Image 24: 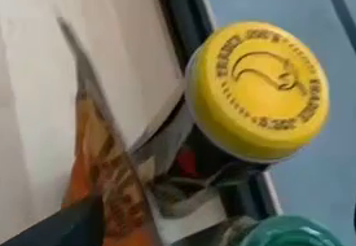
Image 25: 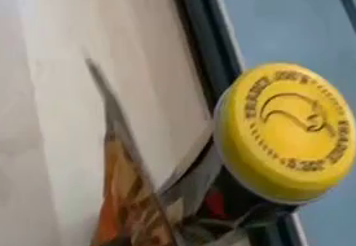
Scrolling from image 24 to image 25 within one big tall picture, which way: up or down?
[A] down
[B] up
[B]
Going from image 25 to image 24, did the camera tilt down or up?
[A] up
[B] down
[B]
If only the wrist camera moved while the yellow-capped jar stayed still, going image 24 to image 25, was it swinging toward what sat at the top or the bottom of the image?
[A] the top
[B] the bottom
[A]
